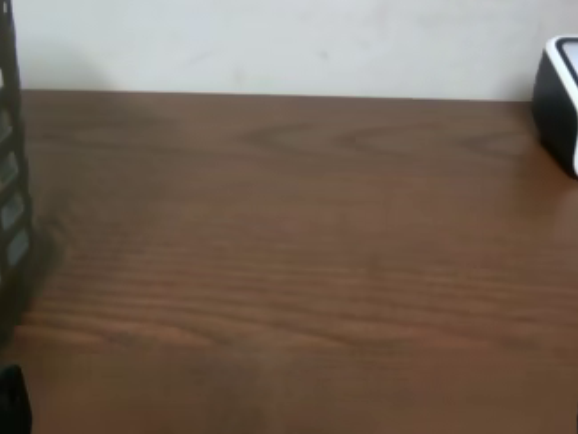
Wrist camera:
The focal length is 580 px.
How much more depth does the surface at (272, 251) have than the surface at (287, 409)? approx. 101 millimeters
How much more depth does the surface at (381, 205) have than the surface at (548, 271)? approx. 61 millimeters
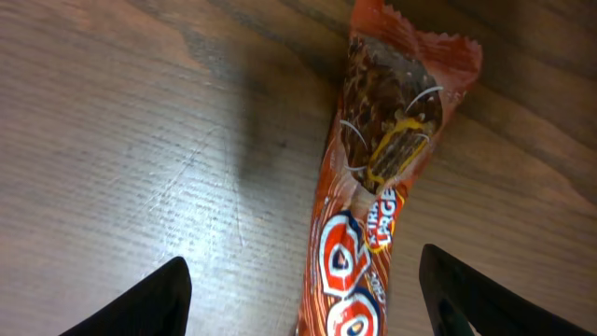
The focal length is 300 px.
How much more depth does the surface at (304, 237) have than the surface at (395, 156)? approx. 35 millimeters
